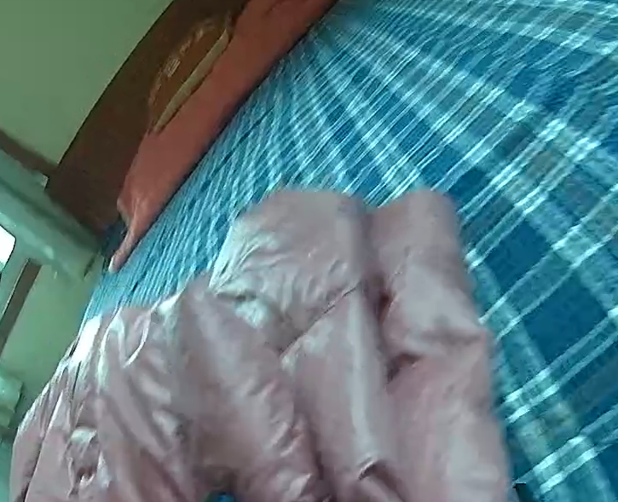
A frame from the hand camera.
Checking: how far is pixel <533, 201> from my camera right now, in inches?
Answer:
About 6.9 inches.
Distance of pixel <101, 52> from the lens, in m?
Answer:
About 1.699 metres.
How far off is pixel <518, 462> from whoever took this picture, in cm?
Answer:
About 11.8 centimetres.
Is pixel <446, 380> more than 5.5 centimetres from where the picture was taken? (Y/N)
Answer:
Y.
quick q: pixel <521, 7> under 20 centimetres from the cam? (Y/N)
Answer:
N.
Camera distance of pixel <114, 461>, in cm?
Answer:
About 13.9 centimetres.
